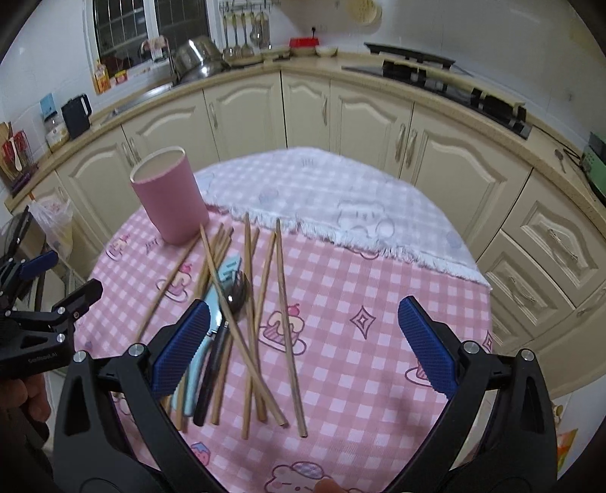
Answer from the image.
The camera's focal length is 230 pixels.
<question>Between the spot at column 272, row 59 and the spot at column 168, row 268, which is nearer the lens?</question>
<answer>the spot at column 168, row 268</answer>
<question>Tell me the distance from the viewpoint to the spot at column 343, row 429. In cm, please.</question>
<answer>14.4 centimetres</answer>
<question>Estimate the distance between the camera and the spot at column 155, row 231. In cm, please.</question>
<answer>31.1 centimetres</answer>
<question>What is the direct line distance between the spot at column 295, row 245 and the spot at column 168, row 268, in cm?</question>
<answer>17.0 centimetres</answer>
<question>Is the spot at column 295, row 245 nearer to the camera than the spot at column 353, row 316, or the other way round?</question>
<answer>the spot at column 353, row 316</answer>
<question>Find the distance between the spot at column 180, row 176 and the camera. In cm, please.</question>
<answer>24.3 centimetres</answer>
